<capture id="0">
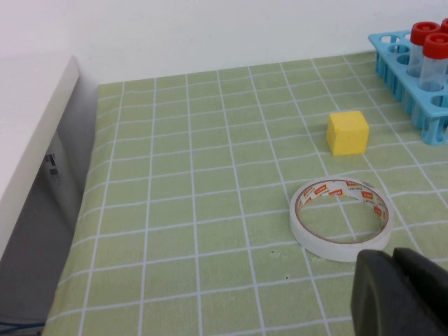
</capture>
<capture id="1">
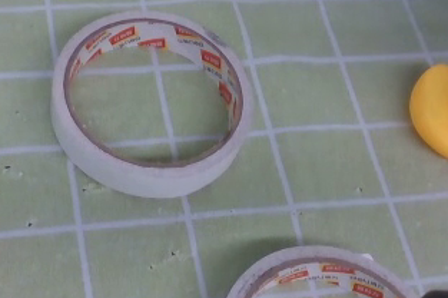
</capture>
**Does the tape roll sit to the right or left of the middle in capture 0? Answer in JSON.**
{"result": "right"}

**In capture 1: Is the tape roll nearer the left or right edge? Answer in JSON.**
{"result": "left"}

